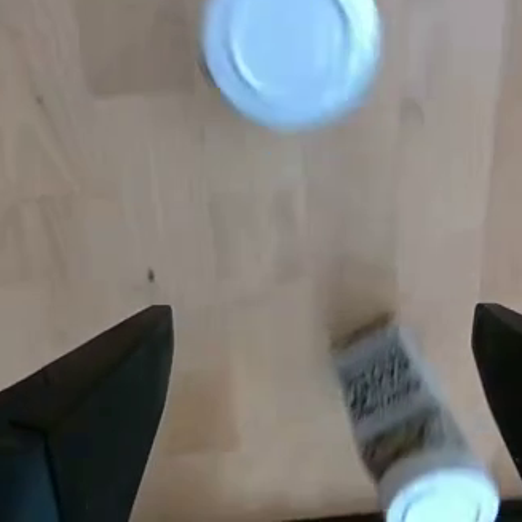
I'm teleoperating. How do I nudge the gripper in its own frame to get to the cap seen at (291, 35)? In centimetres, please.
0.6 centimeters to the left, then 5.8 centimeters up, then 4.0 centimeters forward
